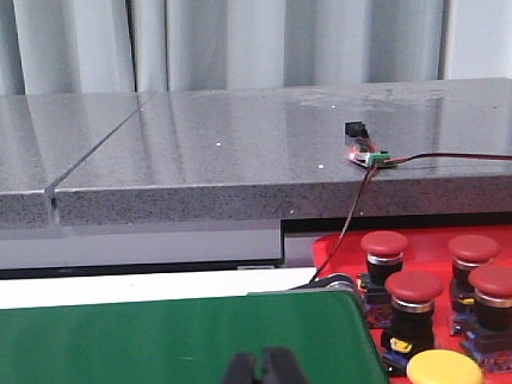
Q: Is the measured width of the red button at [408, 285] below 60 mm?
[A] No [B] Yes
A: [B]
Q: Would moving the red button at [408, 285] left or right bring it to the horizontal centre of the image?
[A] right [B] left
A: [B]
Q: With respect to the red button at [408, 285], does the yellow button at [443, 373] appear down or up in the frame?
[A] down [B] up
A: [A]
